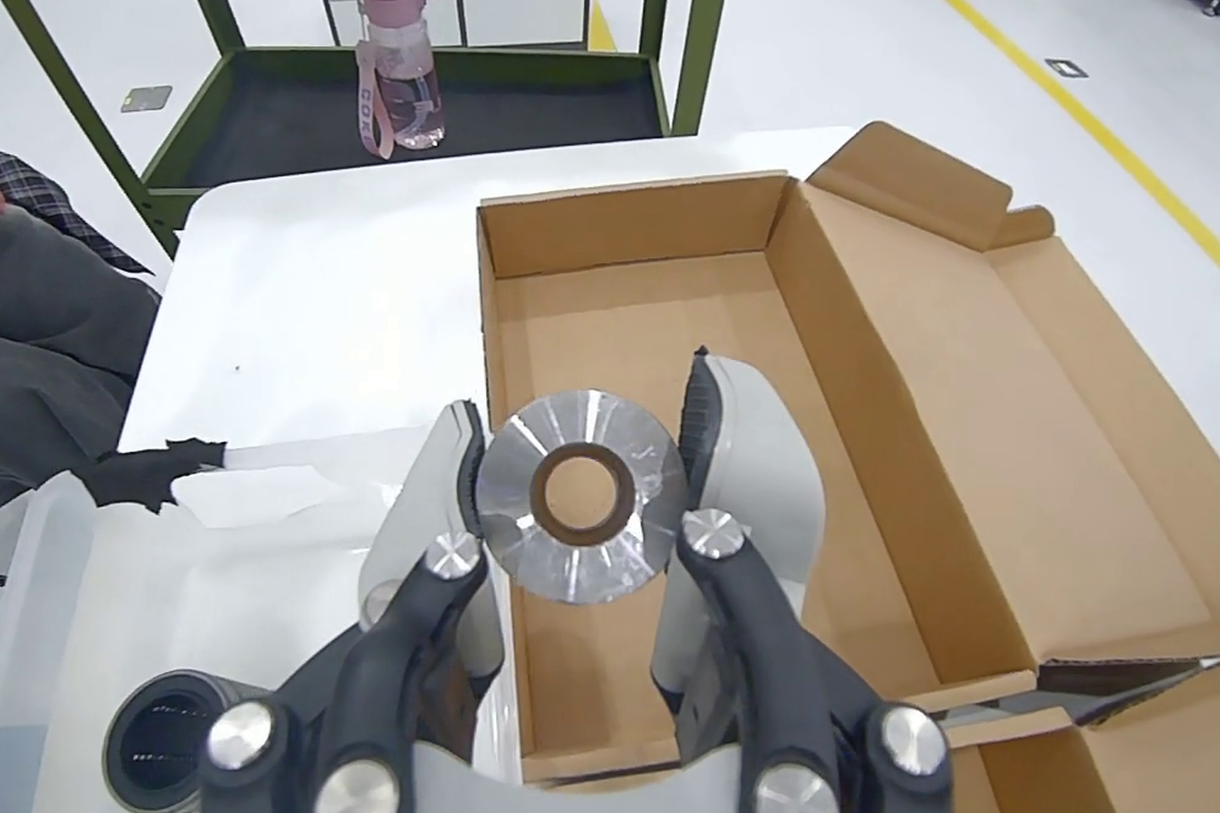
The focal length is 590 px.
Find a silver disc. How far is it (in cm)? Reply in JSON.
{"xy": [604, 561], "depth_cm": 10.9}
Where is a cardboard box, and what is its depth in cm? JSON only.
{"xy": [1029, 502], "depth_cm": 28.3}
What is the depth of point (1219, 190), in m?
1.511
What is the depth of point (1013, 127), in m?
1.609
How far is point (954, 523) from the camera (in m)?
0.269
